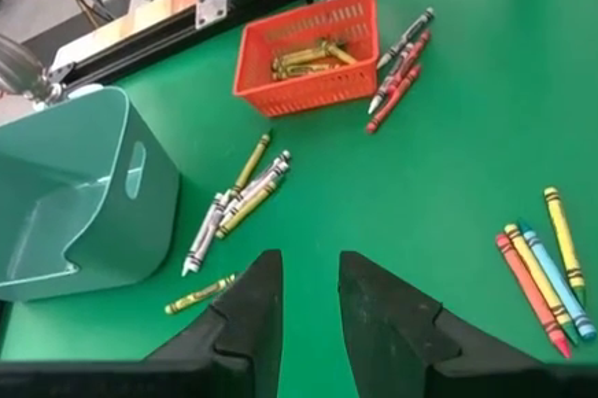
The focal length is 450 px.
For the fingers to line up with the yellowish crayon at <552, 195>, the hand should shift 19.8 cm right.
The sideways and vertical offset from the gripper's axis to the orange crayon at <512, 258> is 16.3 cm right and 9.9 cm down.
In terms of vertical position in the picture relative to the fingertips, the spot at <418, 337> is further down.
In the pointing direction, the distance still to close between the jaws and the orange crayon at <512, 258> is 18.8 cm.
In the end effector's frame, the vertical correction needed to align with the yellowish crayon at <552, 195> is 5.9 cm down.
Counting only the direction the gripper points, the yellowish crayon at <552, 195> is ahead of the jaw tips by 21.2 cm.
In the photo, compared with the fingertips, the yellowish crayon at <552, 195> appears higher.
